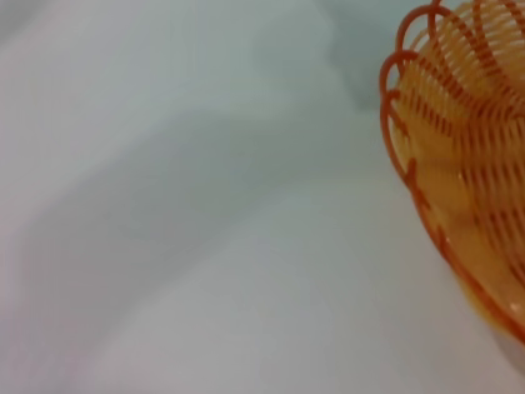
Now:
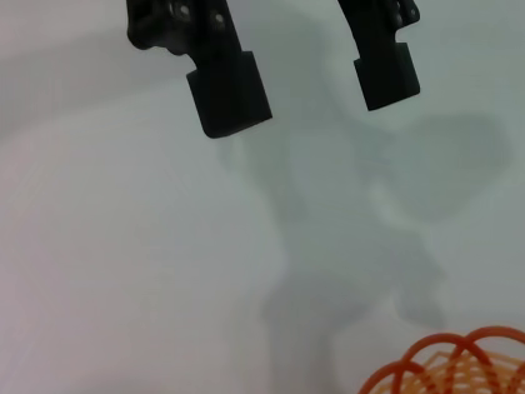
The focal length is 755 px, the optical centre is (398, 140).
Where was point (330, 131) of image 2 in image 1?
out of view
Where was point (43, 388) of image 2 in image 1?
[164, 136]
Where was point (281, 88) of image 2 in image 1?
out of view
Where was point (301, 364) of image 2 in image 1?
[363, 71]
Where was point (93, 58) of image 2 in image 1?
out of view
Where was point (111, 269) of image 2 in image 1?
[189, 51]
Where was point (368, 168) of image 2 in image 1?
out of view
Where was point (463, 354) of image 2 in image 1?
out of view
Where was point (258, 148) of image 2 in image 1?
out of view
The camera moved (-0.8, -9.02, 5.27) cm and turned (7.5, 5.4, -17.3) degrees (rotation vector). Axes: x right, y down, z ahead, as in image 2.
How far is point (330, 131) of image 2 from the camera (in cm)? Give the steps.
In image 1: out of view, so can't triangulate
Depth ≈ 44.4 cm
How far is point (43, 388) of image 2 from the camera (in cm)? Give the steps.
In image 1: (164, 136)
Lens distortion: small
Corrected for the turn = (164, 136) rotated by (-7.5, -5.4, 17.3) degrees = (81, 152)
Shift in y = 152 − 388 = -236 px
Pixels from centre = 152 − 140 = 12 px
Depth = (focal length × move down − pixels from centre × move ahead) ÷ shift = (755 × (-9.02) − 12 × 5.27) ÷ (-236) = (-6810.1 − 63.24) ÷ (-236) = -6873.34 ÷ (-236) = 29.1 cm
